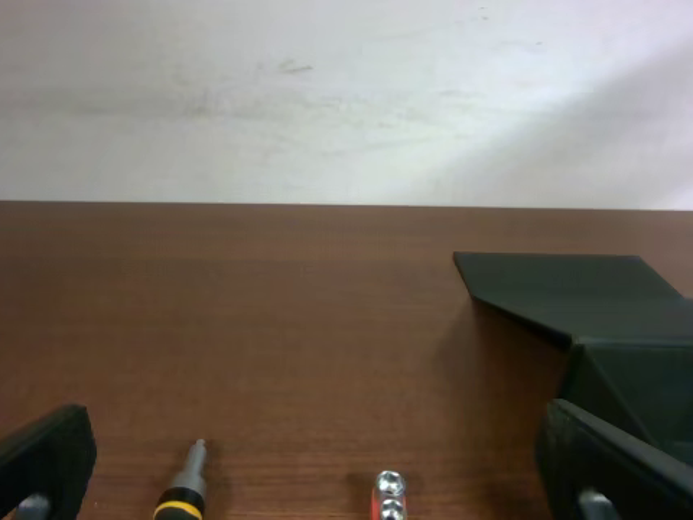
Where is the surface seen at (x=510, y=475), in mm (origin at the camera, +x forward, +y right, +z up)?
(292, 100, -132)

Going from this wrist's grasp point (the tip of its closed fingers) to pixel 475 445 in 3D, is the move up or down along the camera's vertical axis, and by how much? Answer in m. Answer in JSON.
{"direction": "down", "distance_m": 0.087}

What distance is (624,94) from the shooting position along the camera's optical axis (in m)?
0.587

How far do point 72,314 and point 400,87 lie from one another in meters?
0.437

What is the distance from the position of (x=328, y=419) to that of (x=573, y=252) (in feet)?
1.212

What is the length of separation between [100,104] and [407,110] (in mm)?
382

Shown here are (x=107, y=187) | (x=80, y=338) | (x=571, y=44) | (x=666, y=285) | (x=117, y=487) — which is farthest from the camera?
(x=107, y=187)

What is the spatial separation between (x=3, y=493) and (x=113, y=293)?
0.410 m

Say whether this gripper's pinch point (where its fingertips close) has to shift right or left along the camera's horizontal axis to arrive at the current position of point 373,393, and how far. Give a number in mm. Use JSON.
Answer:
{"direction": "right", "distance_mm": 26}

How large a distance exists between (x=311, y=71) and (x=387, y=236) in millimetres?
217

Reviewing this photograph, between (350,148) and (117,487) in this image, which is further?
(350,148)

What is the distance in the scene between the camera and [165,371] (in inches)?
13.78

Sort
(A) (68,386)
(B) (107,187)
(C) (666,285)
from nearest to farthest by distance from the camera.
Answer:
(A) (68,386) → (C) (666,285) → (B) (107,187)

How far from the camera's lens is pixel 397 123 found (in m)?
0.593

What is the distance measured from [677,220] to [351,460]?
57.5cm

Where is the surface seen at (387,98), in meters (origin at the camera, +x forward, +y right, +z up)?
(0.578, 0.049, 0.197)

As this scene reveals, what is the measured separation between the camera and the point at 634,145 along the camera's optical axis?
61.8cm

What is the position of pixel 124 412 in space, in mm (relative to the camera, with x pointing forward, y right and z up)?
(314, -154, -106)

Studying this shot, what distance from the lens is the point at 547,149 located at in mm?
617

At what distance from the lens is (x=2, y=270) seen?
46.4 centimetres

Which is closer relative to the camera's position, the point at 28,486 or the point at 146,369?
the point at 28,486

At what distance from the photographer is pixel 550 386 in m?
0.362

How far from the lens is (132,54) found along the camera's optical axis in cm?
53.7

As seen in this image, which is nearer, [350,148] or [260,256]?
[260,256]

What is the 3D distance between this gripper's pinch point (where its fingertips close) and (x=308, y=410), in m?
0.243

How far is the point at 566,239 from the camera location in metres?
0.575

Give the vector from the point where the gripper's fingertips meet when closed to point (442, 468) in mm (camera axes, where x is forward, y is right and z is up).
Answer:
(198, 66, -95)
